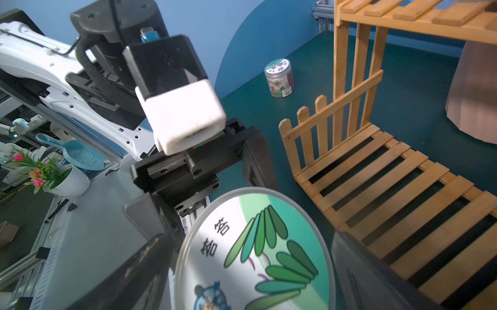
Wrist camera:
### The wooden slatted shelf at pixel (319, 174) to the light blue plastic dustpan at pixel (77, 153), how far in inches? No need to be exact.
34 inches

